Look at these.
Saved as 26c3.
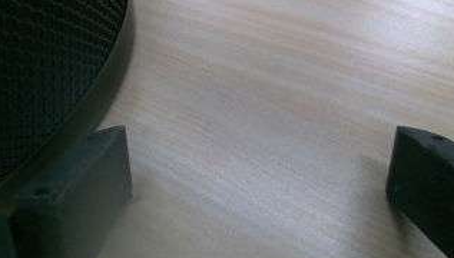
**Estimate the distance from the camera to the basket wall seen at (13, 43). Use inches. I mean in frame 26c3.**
3.1

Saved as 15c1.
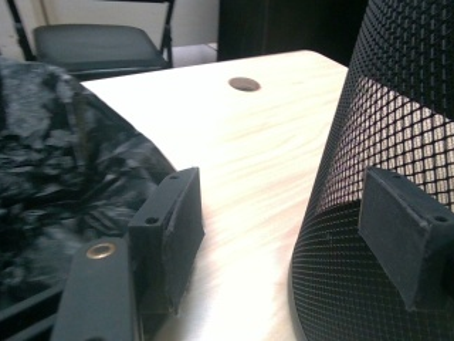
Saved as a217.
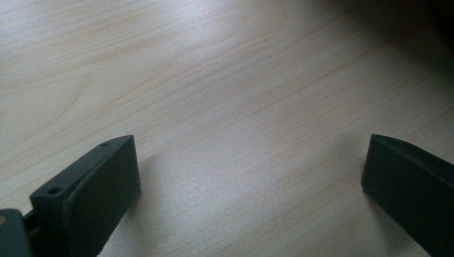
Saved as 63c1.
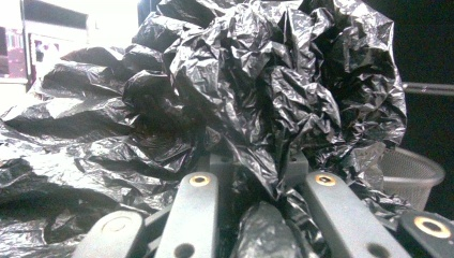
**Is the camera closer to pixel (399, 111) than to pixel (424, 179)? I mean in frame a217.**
No.

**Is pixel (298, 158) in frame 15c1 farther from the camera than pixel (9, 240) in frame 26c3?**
Yes.

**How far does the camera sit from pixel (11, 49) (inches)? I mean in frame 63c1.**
52.4

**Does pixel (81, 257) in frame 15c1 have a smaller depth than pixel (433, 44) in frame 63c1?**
Yes.

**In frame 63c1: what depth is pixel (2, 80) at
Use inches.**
52.0

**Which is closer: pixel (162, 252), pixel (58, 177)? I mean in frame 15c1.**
pixel (162, 252)

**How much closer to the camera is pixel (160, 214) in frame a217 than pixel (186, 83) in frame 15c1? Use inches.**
13.7

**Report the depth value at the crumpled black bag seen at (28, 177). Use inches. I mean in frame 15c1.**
8.4

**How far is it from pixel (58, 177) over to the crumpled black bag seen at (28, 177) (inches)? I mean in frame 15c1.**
0.7

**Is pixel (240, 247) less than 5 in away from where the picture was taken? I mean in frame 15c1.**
No.

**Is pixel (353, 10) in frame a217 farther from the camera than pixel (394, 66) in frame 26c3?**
Yes.

